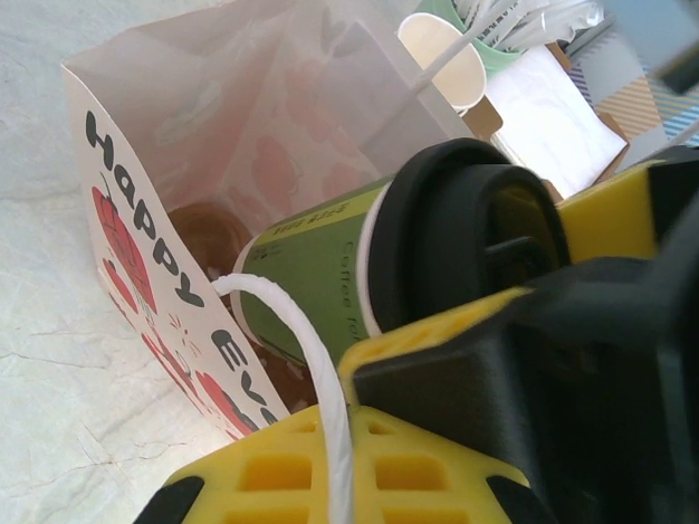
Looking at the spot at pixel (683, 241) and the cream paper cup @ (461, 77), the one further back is the cream paper cup @ (461, 77).
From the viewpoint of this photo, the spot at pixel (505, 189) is 13 centimetres away.
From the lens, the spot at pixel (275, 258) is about 16 centimetres away.
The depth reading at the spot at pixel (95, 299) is 33 centimetres.
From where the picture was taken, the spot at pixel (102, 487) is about 30 centimetres away.
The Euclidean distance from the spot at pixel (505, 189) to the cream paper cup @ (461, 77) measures 28 centimetres.
